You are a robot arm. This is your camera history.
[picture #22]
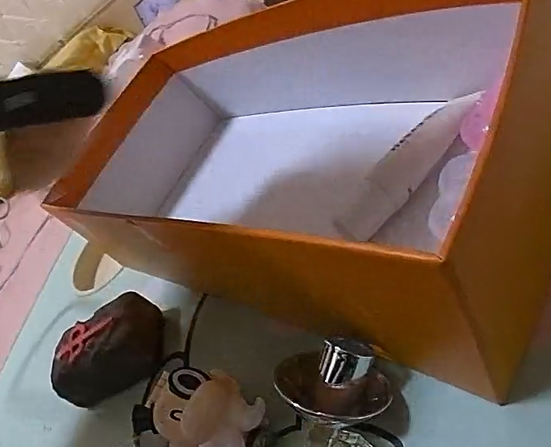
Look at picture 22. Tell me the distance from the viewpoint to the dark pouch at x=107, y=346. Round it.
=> About 0.20 metres
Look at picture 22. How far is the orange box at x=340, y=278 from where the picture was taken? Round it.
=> About 0.12 metres
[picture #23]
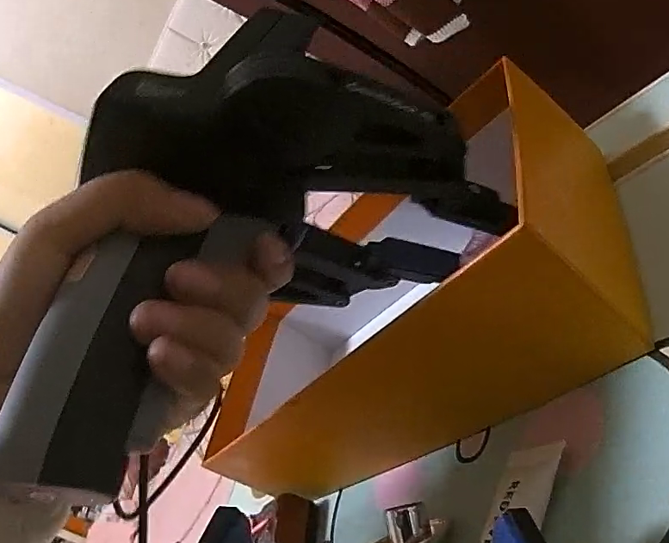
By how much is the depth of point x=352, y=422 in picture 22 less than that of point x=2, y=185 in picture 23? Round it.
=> 1.17 metres
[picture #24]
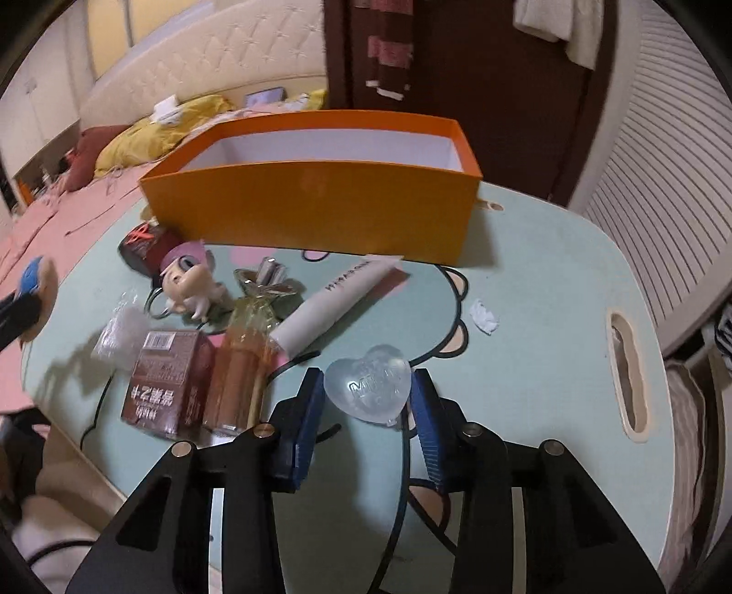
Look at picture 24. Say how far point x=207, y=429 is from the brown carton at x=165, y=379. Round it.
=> About 0.03 metres
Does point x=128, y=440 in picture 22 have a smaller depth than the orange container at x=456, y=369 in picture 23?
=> No
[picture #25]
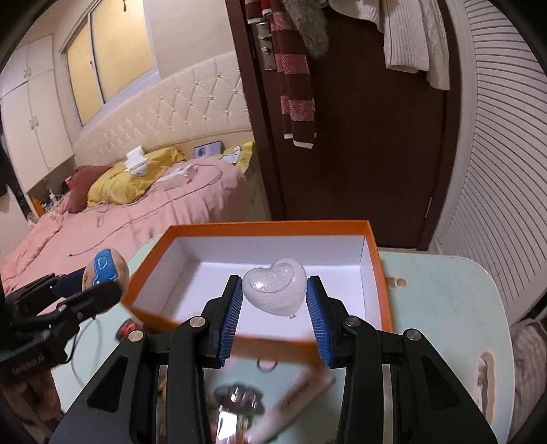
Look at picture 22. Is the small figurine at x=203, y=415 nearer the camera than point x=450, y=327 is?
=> No
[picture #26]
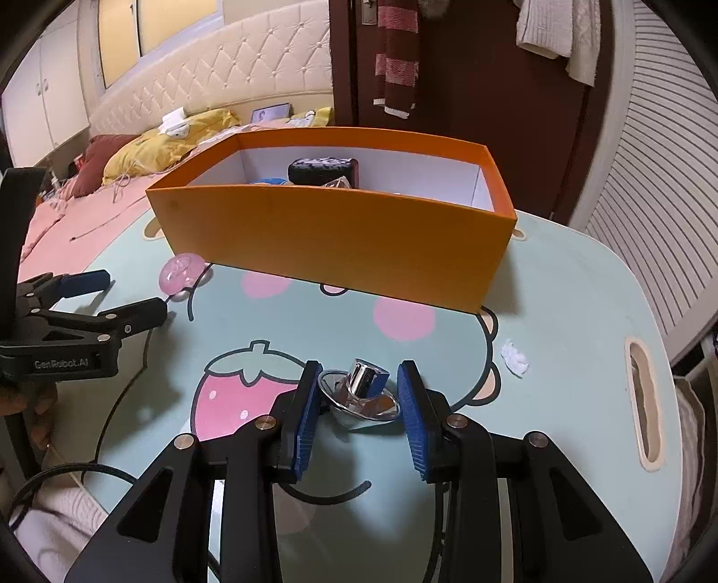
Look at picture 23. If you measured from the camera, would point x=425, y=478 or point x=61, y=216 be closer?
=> Point x=61, y=216
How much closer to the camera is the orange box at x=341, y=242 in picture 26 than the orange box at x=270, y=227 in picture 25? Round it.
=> 0.08 metres
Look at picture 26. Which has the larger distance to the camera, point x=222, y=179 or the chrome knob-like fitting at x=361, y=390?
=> Point x=222, y=179
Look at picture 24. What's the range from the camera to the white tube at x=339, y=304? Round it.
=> About 0.14 metres
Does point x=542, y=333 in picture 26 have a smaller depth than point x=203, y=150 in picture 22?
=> Yes
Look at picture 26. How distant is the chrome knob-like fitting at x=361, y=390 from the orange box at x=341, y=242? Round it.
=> About 0.08 metres
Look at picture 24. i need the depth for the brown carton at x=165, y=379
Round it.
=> About 0.11 metres
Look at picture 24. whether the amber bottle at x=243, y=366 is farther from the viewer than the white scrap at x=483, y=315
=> No
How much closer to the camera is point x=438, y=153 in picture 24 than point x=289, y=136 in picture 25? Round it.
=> 0.43 metres
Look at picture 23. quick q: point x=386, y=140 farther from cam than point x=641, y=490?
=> Yes
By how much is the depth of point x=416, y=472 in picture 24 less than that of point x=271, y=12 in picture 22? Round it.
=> 0.13 metres
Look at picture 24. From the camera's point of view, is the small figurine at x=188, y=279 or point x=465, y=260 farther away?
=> Point x=465, y=260
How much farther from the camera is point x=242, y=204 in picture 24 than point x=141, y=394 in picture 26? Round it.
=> 0.05 metres
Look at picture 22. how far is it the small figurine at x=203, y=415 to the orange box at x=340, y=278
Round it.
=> About 0.06 metres
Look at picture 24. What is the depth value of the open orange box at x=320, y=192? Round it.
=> About 0.15 metres
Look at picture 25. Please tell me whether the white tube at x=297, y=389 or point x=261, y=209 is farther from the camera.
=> Point x=261, y=209
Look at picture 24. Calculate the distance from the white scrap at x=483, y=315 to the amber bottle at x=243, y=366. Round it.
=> About 0.13 metres
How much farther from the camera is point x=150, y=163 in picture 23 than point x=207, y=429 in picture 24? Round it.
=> 0.03 metres
